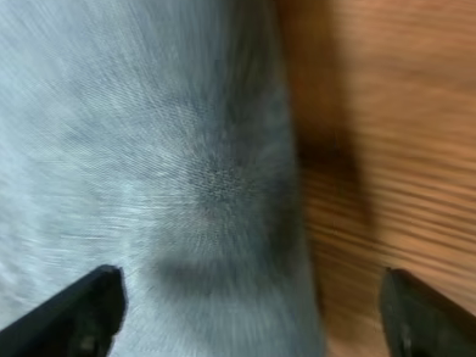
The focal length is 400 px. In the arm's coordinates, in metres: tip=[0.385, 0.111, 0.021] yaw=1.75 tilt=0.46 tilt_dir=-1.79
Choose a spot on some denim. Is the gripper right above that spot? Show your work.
Denim: pixel (80, 138)
Spot straight below the gripper: (286, 240)
Gap right in the picture ≈ -0.079 m
Gap up in the picture ≈ 0.022 m
Picture right, in the arm's axes = (cos(yaw), sin(yaw)) = (cos(1.75), sin(1.75)) = (-0.178, 0.984)
Picture up, in the arm's axes = (-sin(yaw), cos(yaw)) = (-0.984, -0.178)
Move = gap right · picture right + gap up · picture up = -0.079 · (-0.178, 0.984) + 0.022 · (-0.984, -0.178) = (-0.008, -0.082) m
Target = tip + move = (0.385, 0.111) + (-0.008, -0.082) = (0.377, 0.029) m
Length of the move = √((-0.008)² + (-0.082)²) = 0.082 m
Lined up (within 0.02 m)? 0.082 ≥ 0.02, so no
